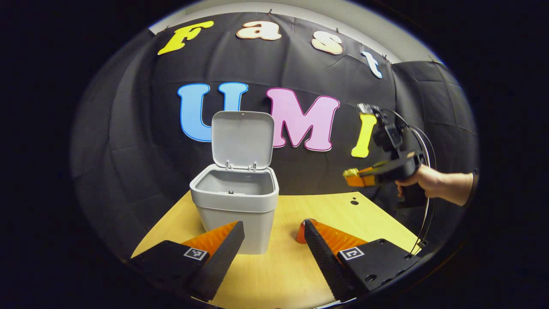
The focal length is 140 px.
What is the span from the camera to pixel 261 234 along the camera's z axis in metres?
0.317

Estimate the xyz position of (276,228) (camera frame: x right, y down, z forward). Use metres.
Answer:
(0.007, 0.339, 0.522)

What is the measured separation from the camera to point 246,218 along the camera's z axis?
28.8cm

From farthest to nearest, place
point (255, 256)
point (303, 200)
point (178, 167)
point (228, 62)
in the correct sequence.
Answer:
point (303, 200)
point (178, 167)
point (228, 62)
point (255, 256)

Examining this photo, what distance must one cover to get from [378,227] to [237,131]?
0.804 metres

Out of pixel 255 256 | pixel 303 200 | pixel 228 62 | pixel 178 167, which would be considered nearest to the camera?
pixel 255 256

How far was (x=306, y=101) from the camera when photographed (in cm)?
56.9

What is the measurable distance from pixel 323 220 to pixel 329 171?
31.6 cm

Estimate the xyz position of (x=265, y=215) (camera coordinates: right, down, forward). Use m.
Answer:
(-0.022, 0.150, 0.293)

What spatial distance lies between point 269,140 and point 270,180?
0.139 meters

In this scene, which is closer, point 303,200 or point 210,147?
point 210,147

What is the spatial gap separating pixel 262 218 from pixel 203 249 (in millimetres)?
235

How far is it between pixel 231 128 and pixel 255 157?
132 mm

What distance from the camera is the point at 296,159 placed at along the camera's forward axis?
69.0cm

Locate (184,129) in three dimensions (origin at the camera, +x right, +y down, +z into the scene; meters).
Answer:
(-0.429, -0.159, 0.534)

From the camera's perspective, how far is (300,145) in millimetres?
655

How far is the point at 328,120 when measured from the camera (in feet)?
1.986

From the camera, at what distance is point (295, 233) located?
1.607 feet

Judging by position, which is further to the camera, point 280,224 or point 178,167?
point 178,167

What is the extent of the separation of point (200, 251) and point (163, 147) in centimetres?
75.1

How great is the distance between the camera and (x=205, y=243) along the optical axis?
3.34 inches

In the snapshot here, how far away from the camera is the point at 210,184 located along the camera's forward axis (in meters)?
0.417

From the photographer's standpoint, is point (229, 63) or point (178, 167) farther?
point (178, 167)
